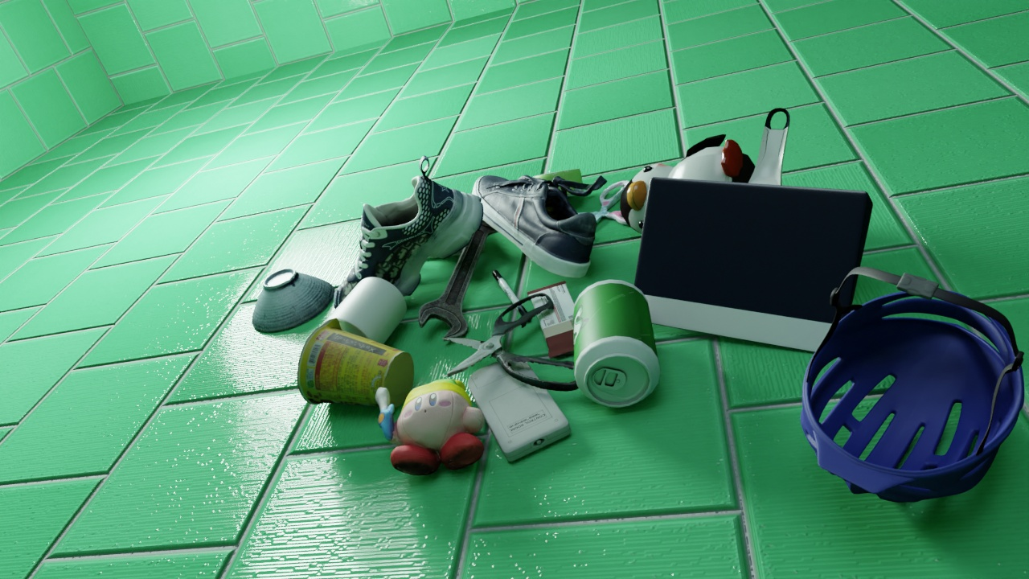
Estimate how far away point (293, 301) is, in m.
1.127
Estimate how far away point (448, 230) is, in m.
1.171
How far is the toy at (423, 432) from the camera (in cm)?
80.0
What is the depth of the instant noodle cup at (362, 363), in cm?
89.0
